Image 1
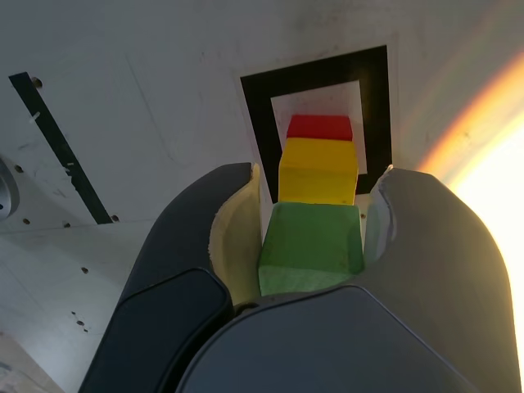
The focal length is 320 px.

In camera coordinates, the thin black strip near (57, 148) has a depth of 11in.
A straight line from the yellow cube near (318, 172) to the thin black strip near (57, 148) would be 10in long.
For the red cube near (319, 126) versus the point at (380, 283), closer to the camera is the point at (380, 283).
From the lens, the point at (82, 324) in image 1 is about 17in away.
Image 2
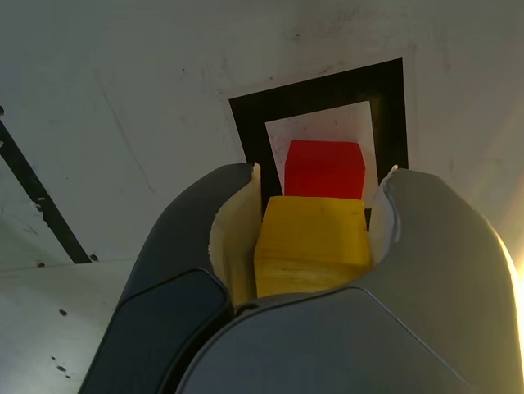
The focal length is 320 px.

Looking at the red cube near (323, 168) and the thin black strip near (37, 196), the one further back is the thin black strip.
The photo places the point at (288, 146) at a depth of 8in.
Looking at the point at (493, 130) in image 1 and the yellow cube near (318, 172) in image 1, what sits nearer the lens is the yellow cube near (318, 172) in image 1.
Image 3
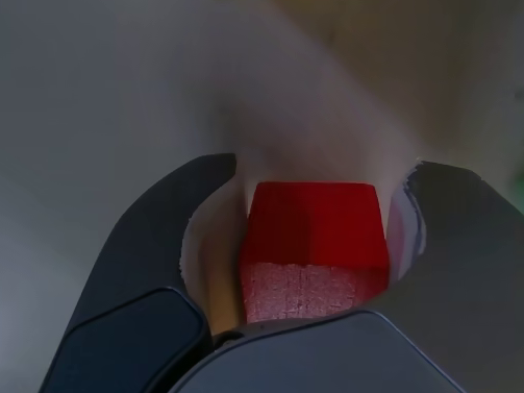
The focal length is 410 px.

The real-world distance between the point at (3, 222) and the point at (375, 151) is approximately 7in.
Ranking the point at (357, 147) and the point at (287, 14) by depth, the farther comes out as the point at (357, 147).
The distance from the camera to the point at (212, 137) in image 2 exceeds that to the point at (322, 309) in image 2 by 6in.
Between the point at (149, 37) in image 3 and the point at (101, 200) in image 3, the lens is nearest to the point at (149, 37) in image 3.
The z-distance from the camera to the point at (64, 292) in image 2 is 13in.
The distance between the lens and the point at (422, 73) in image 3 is 5in.
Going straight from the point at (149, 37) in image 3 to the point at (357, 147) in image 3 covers 3in.
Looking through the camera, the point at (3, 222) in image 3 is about 8in away.
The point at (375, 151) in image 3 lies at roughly 6in from the camera.
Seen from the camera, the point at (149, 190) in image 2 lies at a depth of 9in.
